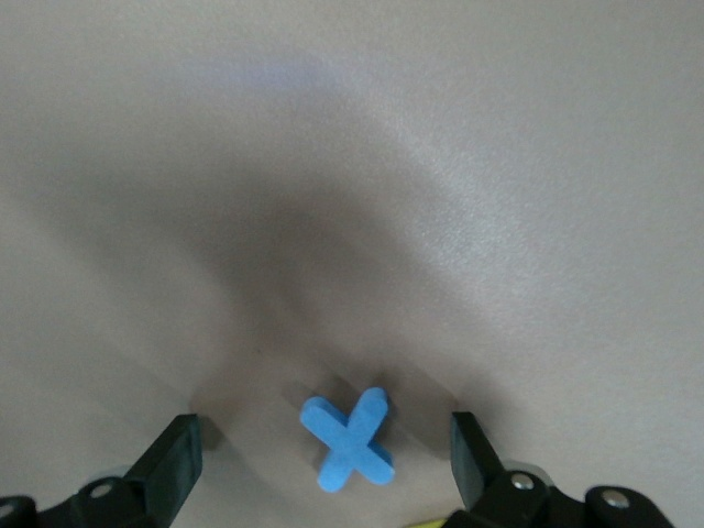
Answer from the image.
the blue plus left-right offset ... 0.3 inches right
